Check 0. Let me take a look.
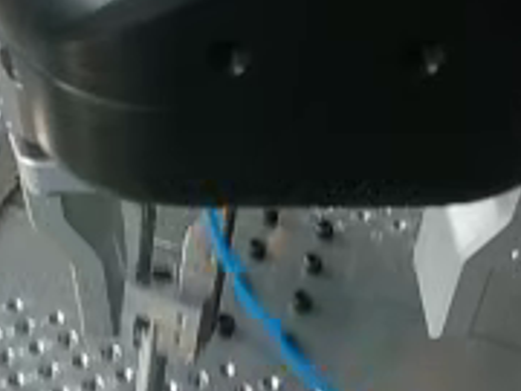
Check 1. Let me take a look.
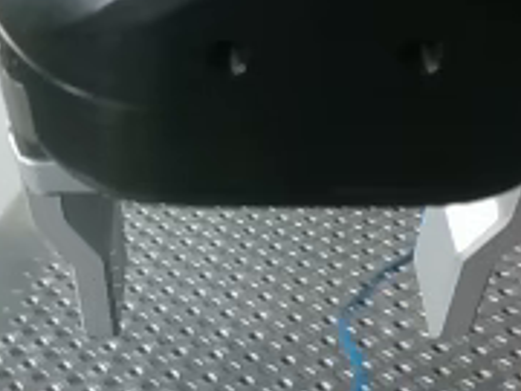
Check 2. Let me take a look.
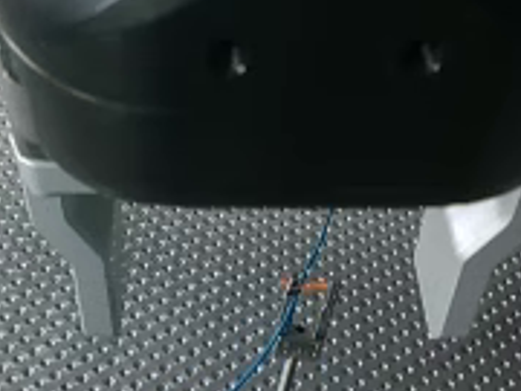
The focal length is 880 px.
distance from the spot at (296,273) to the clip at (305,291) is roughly 24 centimeters
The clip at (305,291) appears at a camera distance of 53 centimeters.
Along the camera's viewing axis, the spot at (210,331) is 69 centimeters out.
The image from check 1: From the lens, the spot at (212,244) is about 58 centimeters away.
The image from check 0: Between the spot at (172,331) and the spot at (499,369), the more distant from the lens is the spot at (499,369).
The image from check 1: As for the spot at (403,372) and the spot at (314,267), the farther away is the spot at (314,267).
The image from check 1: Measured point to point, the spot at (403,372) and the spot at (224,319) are 11 centimeters apart.
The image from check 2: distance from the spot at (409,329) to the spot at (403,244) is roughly 11 centimeters
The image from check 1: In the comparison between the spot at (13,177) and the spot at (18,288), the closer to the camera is the spot at (18,288).
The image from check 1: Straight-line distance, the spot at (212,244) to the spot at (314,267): 7 centimeters.
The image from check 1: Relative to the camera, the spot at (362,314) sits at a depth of 51 centimeters.
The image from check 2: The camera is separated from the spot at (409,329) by 73 centimeters.
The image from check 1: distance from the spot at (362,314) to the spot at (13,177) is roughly 132 centimeters
